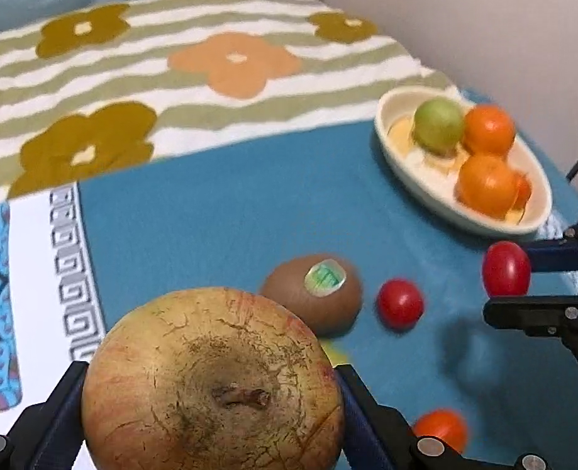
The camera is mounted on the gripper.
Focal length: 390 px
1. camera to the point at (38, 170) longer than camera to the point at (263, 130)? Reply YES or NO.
NO
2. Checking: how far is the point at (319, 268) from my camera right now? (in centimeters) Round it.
22 centimeters
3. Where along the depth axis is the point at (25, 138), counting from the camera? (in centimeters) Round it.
57 centimeters
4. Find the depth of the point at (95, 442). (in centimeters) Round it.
7 centimeters
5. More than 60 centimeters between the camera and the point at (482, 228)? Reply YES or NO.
NO
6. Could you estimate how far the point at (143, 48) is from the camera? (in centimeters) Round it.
78 centimeters
